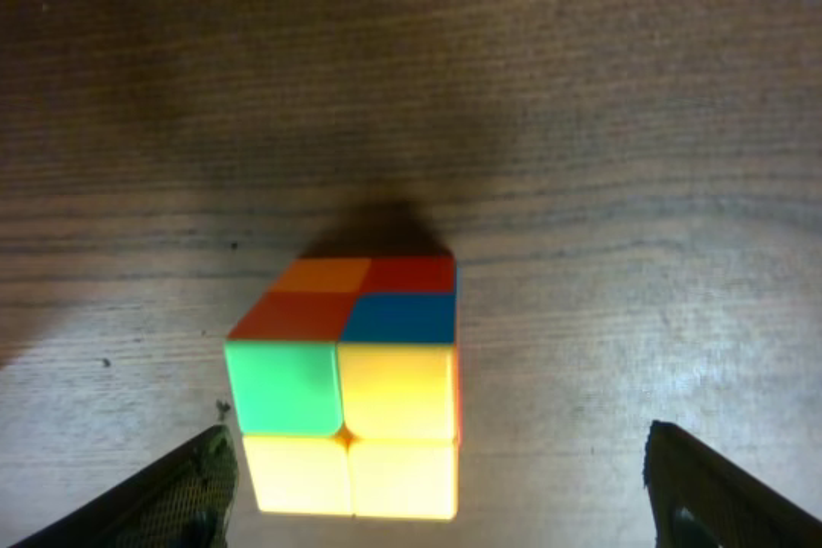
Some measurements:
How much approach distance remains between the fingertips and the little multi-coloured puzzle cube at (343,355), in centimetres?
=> Looks like 1.8 centimetres.
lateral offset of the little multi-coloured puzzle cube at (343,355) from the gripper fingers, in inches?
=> Just about 0.7 inches to the left.
